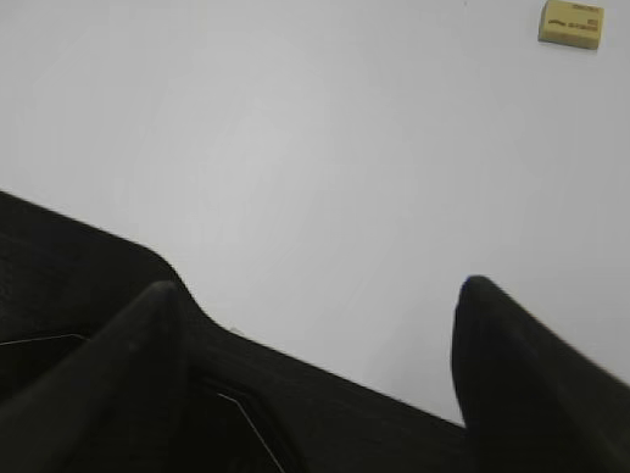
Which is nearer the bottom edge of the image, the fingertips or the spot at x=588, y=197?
the fingertips

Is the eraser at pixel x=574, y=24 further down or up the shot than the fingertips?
up

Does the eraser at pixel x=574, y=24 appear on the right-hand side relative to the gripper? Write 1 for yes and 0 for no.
1

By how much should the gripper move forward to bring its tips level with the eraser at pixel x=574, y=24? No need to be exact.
24 cm

